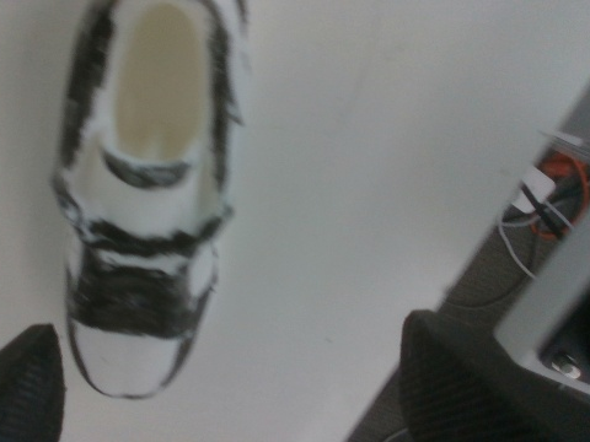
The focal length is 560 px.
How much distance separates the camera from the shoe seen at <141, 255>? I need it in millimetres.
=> It's about 157 mm away.
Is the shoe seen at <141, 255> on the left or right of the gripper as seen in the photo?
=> Pretty sure it's left.
